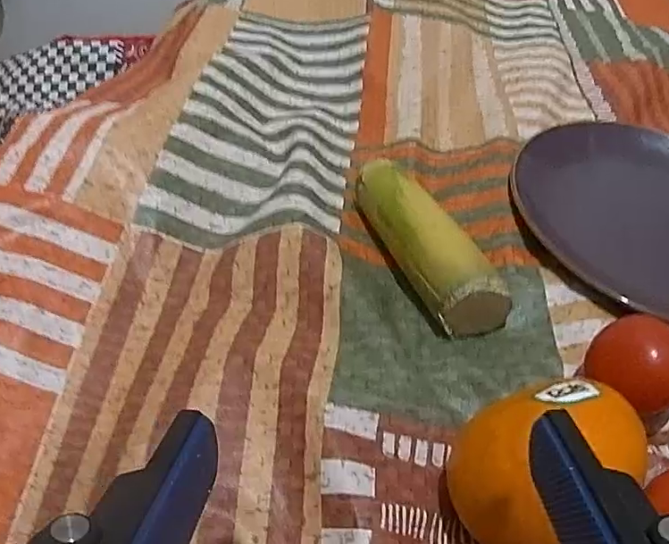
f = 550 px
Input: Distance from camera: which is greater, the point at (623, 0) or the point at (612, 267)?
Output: The point at (623, 0).
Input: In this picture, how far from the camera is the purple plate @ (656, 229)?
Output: 28.8 cm.
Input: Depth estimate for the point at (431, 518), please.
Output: 17.0 cm.
